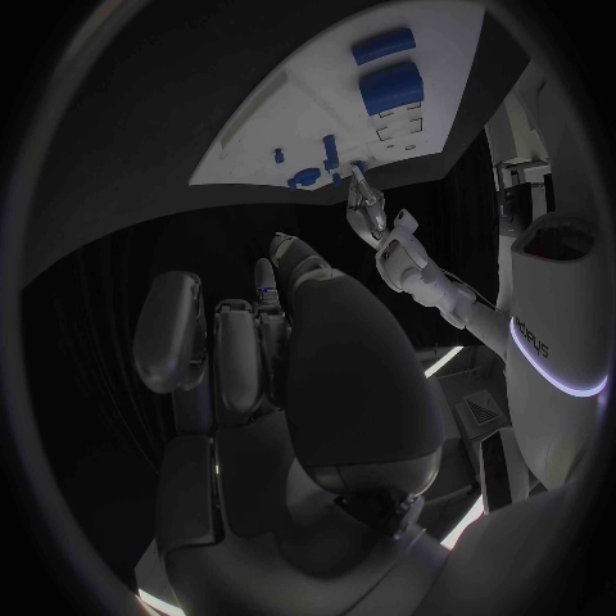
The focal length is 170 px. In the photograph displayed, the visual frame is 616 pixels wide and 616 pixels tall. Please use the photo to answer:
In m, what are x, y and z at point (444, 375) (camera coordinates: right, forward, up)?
(2.315, 2.185, -0.902)

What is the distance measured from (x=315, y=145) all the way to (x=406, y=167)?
0.363 metres

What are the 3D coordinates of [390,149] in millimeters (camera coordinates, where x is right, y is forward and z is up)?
(168, 254, 242)

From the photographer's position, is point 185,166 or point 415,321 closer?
point 185,166

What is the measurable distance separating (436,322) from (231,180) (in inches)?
59.40

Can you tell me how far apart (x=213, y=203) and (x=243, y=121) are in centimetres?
26.6

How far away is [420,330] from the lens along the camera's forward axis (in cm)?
117.8

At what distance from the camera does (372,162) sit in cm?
32.8

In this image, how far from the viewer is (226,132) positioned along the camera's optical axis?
0.481 ft

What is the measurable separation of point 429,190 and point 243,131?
4.486ft

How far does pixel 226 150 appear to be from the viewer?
16.1cm

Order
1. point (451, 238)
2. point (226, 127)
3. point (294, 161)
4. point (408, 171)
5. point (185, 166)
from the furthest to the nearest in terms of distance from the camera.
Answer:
point (451, 238) → point (408, 171) → point (294, 161) → point (185, 166) → point (226, 127)

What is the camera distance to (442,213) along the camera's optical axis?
94.8 cm

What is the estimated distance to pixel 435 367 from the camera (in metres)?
1.606

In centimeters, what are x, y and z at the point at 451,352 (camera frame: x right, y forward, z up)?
(176.7, 159.3, -43.7)

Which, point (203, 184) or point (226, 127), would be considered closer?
point (226, 127)

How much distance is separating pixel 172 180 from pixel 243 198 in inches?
8.57

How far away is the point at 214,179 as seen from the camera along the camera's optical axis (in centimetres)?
24.3

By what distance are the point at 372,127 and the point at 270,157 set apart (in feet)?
0.507

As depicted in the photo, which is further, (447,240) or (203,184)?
(447,240)

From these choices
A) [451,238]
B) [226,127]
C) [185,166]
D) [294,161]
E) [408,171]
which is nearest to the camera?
[226,127]

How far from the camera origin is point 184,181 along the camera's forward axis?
0.215m

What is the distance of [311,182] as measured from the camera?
35.9 cm
